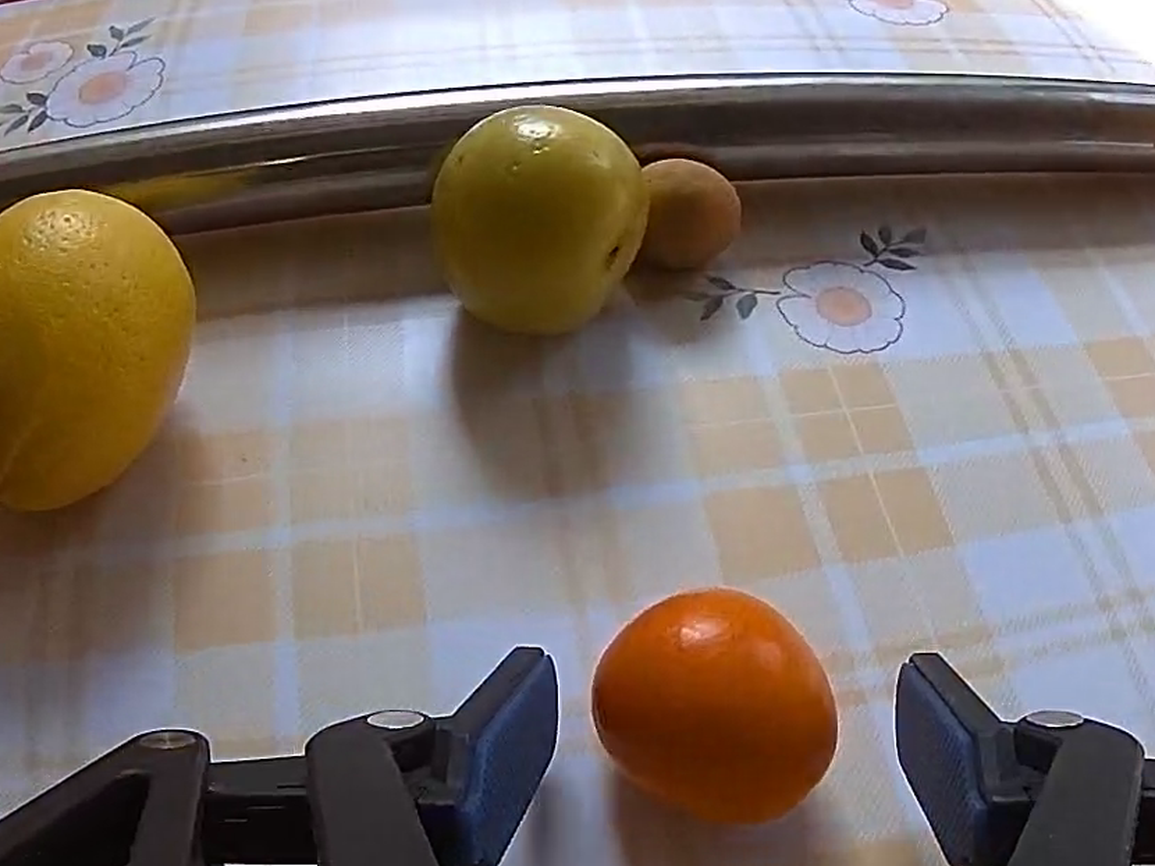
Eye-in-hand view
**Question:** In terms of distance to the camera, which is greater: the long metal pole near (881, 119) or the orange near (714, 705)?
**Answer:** I think the long metal pole.

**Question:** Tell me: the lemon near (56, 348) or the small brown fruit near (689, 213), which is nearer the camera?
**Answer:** The nearer one is the lemon.

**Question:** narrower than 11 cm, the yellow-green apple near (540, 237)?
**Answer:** Yes

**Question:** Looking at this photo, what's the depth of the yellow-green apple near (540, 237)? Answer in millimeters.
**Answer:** 201 mm, roughly.

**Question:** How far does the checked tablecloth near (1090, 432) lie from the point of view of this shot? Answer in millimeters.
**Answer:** Depth: 234 mm.

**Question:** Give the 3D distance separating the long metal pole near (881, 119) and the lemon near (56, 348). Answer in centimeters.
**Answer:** About 20.1 cm.

